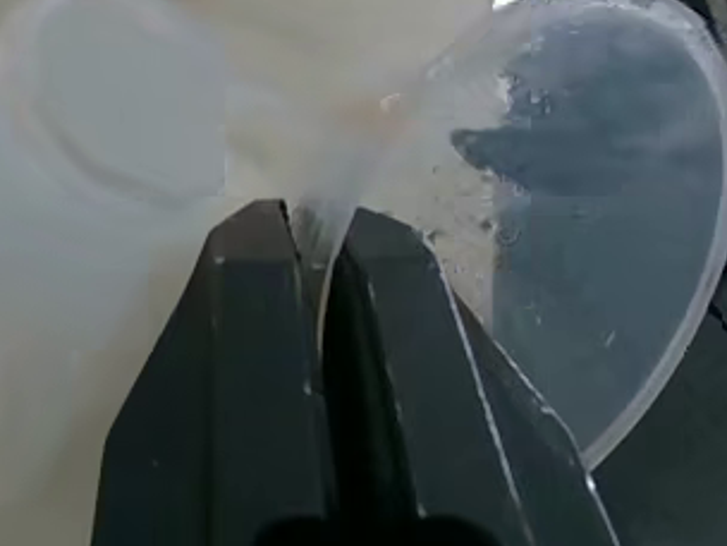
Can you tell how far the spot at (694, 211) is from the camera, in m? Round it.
0.14 metres

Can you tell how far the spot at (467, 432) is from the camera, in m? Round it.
0.07 metres

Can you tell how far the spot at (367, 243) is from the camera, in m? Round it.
0.08 metres

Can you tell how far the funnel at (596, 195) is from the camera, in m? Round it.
0.14 metres

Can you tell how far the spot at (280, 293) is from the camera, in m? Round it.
0.07 metres

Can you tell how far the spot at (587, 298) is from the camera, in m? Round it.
0.15 metres

